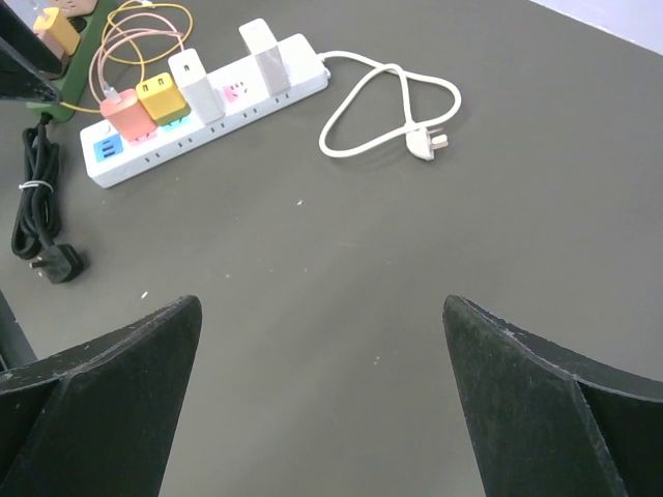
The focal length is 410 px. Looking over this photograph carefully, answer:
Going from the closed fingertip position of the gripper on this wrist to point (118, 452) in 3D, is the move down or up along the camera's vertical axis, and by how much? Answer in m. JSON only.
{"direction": "down", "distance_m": 0.026}

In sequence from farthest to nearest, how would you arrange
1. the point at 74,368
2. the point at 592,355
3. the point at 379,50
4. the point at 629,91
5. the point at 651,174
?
the point at 379,50, the point at 629,91, the point at 651,174, the point at 592,355, the point at 74,368

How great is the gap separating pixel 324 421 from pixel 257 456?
0.204 feet

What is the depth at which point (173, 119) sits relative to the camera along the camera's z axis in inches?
18.38

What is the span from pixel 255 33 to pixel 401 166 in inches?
8.32

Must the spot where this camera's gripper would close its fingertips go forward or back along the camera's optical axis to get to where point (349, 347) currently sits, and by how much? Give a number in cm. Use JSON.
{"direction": "forward", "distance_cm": 21.1}

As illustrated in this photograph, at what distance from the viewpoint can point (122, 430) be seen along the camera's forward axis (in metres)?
0.093

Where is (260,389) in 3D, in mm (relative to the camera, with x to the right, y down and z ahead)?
(-62, 121, 356)

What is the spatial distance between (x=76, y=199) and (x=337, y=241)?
0.326m

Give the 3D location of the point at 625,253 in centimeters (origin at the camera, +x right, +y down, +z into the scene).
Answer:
(26.3, 0.1, 35.9)

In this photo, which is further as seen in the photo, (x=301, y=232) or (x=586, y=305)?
(x=301, y=232)

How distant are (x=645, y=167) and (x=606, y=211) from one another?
6.7 centimetres

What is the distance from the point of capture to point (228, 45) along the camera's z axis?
1.845 feet

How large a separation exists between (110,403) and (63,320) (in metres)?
0.401

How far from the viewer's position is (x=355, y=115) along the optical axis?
0.473m

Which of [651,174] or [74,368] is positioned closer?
[74,368]

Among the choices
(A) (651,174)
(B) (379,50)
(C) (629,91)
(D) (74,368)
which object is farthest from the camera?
(B) (379,50)

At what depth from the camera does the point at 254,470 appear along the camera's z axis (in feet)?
1.078

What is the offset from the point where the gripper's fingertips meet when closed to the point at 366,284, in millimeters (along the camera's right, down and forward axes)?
(36, 10, 234)

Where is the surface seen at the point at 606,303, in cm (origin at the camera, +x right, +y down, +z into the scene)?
(23.5, 4.4, 34.3)

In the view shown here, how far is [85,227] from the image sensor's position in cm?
46.2

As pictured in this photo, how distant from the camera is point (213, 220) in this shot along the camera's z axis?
440mm

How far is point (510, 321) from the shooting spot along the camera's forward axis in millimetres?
348

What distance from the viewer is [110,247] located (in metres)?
0.445

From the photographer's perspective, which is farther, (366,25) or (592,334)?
(366,25)

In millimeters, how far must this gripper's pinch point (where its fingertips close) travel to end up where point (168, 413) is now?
60

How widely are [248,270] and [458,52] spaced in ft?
1.198
